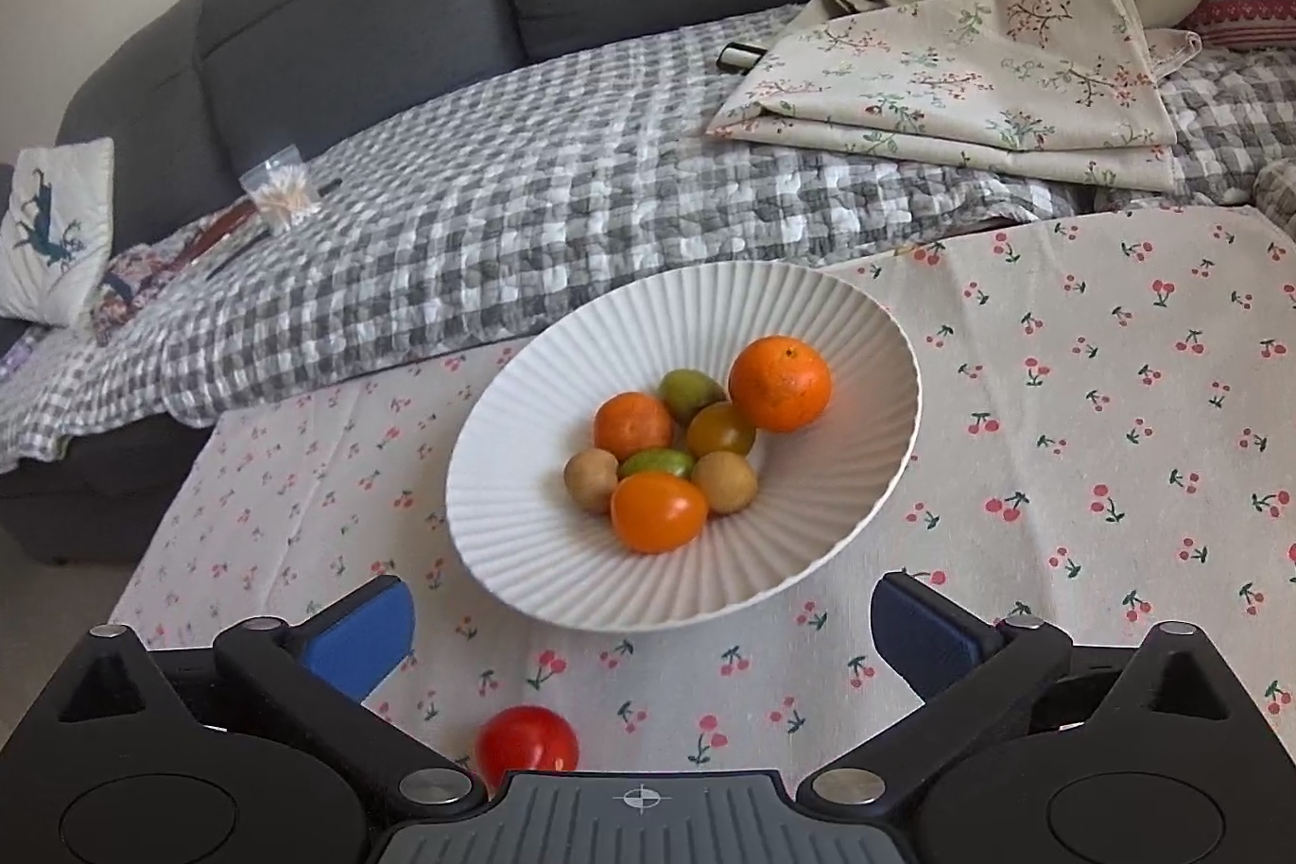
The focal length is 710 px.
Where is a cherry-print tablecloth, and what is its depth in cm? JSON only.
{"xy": [1162, 439], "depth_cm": 24.0}
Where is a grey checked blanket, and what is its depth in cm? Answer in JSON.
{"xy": [547, 211], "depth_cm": 46.3}
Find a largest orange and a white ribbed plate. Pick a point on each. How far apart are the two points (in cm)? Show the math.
Largest orange: pixel (778, 383), depth: about 28.2 cm
White ribbed plate: pixel (870, 344), depth: about 29.9 cm
Difference across the image: about 4.9 cm
Depth difference = 29.9 - 28.2 = 1.7 cm
Total distance = sqrt(difference across the image^2 + depth difference^2) = sqrt(4.9^2 + 1.7^2) = 5.2 cm
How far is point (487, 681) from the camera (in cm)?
28.2
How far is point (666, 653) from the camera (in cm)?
26.6
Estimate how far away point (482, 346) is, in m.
0.46
